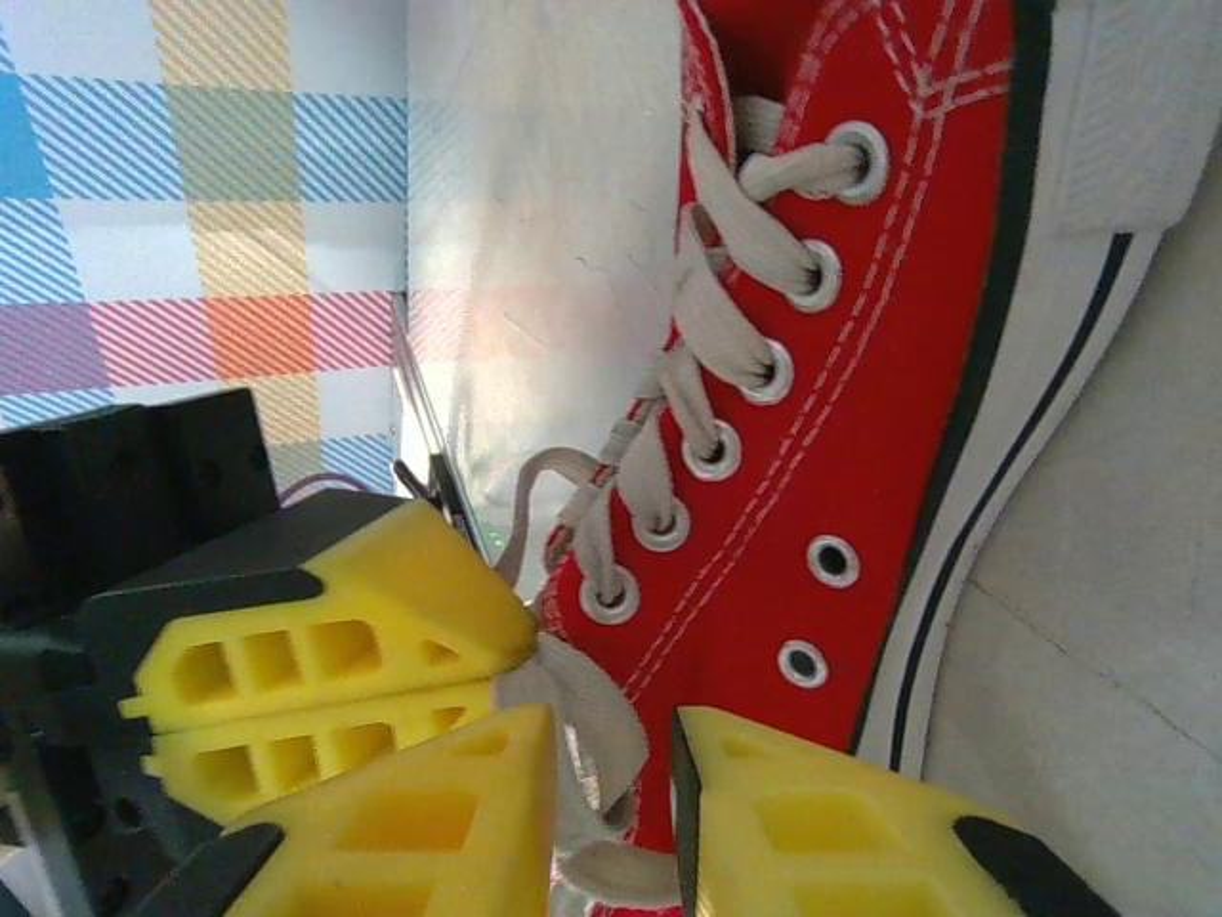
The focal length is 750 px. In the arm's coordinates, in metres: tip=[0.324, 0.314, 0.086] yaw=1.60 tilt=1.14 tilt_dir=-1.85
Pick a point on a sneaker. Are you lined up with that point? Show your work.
Sneaker: pixel (930, 191)
Going straight down, the gripper lands at: (890, 669)
Error right in the picture ≈ 0.012 m
Error up in the picture ≈ 0.066 m
Picture right, in the arm's axes = (cos(yaw), sin(yaw)) = (cos(1.60), sin(1.60)) = (-0.029, 1.000)
Picture up, in the arm's axes = (-sin(yaw), cos(yaw)) = (-1.000, -0.029)
Move = error right × picture right + error up × picture up = 0.012 × (-0.029, 1.000) + 0.066 × (-1.000, -0.029) = (-0.066, 0.010) m
Target = tip + move = (0.324, 0.314) + (-0.066, 0.010) = (0.258, 0.324) m
Length of the move = √((-0.066)² + 0.010²) = 0.067 m
Lined up (within 0.02 m)? 0.067 ≥ 0.02, so no
